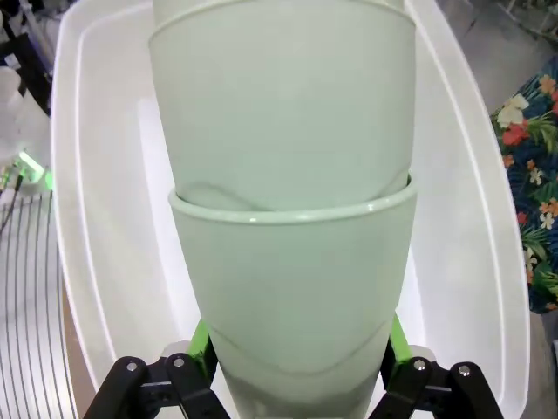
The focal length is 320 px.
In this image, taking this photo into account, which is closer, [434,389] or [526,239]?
[434,389]

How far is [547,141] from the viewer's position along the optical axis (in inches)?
13.53

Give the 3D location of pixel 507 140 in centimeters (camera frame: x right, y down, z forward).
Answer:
(37.7, -12.6, 41.2)

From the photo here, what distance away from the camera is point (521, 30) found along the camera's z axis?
2563 millimetres

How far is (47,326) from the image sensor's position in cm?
45.1

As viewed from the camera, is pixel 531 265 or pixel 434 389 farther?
pixel 531 265

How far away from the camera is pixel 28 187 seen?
1.775 feet

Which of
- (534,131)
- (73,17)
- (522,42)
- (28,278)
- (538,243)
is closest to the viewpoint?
(73,17)

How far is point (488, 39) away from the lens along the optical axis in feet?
7.445

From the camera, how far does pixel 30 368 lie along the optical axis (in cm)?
41.3

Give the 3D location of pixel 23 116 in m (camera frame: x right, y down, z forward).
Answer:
(-0.501, -0.197, 0.445)

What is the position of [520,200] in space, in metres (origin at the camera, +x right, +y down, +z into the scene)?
(0.412, -0.030, 0.424)

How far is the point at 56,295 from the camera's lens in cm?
47.7

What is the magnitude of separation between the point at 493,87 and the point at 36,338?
2.917 meters

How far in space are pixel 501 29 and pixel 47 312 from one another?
4.236 metres

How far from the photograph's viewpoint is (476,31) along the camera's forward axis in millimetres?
2293

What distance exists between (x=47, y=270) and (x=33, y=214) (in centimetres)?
13.9

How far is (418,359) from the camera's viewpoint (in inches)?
3.71

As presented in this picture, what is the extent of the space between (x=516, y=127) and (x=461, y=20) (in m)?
3.085

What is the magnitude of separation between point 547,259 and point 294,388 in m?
0.511

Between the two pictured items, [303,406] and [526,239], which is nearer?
[303,406]

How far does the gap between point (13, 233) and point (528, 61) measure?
398.8 cm

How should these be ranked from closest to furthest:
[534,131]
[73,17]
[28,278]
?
1. [73,17]
2. [534,131]
3. [28,278]
